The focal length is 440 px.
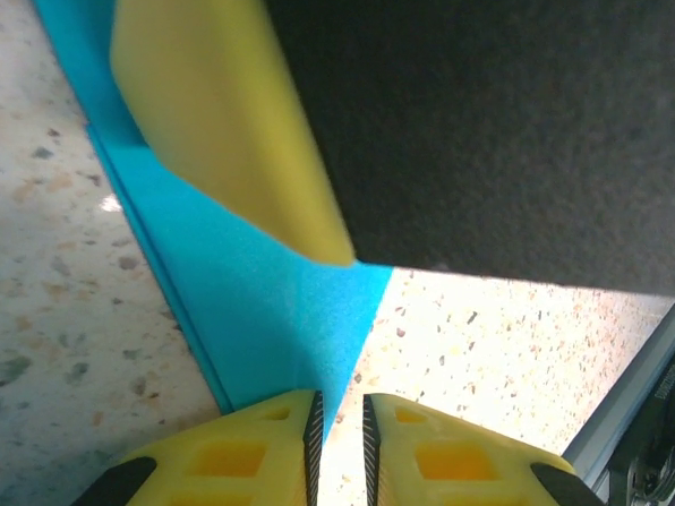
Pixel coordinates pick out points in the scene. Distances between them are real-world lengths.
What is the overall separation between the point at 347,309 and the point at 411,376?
0.03 metres

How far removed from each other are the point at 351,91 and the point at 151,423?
6.6 cm

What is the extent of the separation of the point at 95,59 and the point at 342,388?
0.262 ft

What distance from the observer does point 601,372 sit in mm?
231

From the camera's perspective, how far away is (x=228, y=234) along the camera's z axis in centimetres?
7.8

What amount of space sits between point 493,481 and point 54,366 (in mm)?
63

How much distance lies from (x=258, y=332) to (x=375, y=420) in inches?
1.07

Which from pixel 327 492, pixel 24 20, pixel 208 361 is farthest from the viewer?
pixel 327 492

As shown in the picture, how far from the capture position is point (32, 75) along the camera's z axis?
0.188ft

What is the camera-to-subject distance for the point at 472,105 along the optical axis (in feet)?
0.10

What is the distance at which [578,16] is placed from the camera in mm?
28

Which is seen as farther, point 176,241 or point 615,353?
point 615,353

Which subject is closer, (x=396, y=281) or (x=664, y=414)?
(x=396, y=281)

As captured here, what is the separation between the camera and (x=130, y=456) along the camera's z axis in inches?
2.55

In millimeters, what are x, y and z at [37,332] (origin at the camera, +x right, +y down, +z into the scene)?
(-42, 11, 61)

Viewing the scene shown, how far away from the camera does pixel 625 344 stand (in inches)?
9.94

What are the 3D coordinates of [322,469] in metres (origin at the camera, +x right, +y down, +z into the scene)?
(-0.004, 0.050, 0.102)

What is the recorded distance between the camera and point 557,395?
0.630ft

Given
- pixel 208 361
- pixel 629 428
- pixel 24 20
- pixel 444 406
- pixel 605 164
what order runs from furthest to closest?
pixel 629 428, pixel 444 406, pixel 208 361, pixel 24 20, pixel 605 164

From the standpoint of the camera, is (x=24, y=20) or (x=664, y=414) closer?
(x=24, y=20)

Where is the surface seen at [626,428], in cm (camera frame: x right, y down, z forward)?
(18.3, 11.1, 27.6)

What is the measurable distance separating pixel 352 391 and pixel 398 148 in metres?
0.08

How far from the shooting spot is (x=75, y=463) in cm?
6.6
